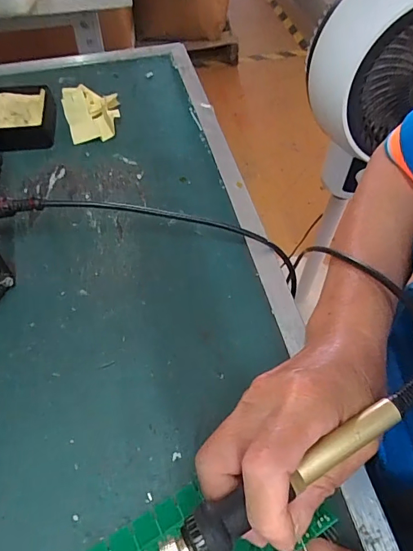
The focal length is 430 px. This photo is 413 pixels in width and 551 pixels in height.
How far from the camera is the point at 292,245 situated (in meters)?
1.38

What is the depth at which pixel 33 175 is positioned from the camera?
40.1 cm

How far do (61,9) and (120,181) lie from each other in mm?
372

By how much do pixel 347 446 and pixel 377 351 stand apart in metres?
0.07

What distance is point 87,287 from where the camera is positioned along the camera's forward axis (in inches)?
13.29

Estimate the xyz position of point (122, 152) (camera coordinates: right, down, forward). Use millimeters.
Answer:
(-82, -121, 417)

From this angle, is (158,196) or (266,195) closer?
(158,196)

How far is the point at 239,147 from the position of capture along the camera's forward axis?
59.22 inches

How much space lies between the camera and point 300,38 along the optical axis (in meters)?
2.09

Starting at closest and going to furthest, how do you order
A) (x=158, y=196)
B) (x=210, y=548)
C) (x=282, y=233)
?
(x=210, y=548) < (x=158, y=196) < (x=282, y=233)

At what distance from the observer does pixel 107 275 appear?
0.34 metres

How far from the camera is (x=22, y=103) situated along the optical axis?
42.9 cm

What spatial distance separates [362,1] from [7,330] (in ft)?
1.80

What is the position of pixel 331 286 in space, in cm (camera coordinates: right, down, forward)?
(8.7, 0.8, 29.7)

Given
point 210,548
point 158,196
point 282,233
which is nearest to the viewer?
point 210,548

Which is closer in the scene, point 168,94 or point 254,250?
point 254,250

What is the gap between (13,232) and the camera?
0.36 metres

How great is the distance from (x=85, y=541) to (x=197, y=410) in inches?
3.74

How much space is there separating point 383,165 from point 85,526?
0.33m

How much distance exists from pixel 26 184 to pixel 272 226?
42.03 inches

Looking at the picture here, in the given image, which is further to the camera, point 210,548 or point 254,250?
point 254,250

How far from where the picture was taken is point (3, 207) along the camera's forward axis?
329 millimetres

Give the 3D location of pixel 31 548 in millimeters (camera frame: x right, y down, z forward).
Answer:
(-97, 151, 242)
